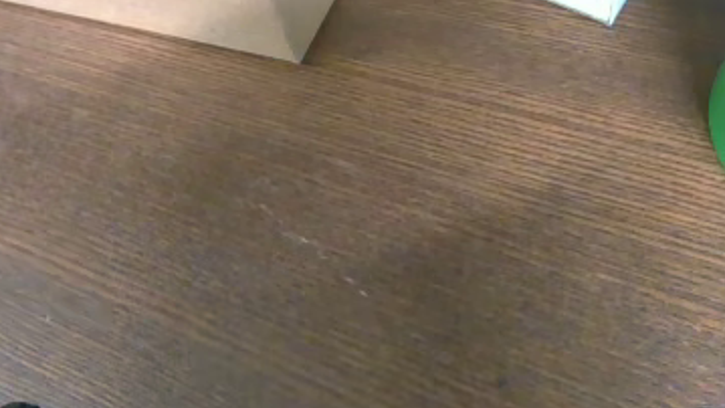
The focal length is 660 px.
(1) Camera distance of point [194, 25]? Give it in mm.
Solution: 240 millimetres from the camera.
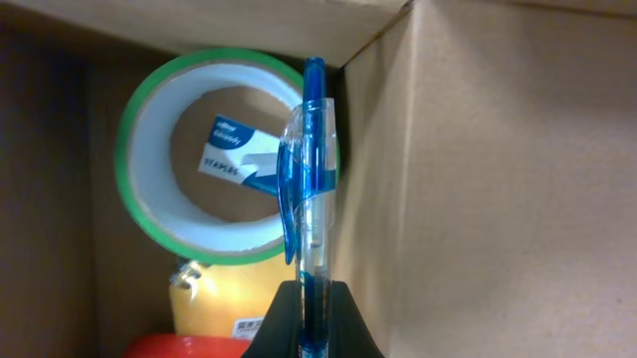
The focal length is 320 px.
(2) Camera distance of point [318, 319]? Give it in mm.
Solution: 81 millimetres from the camera.
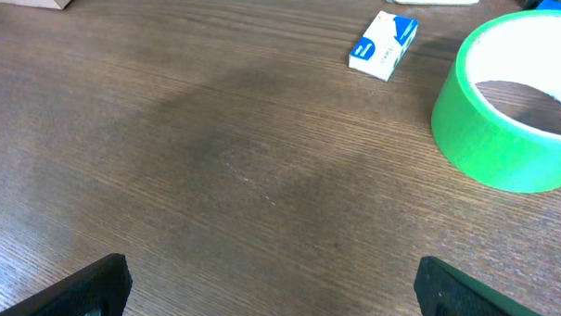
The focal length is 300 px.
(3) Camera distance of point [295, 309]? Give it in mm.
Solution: 165 millimetres from the camera.
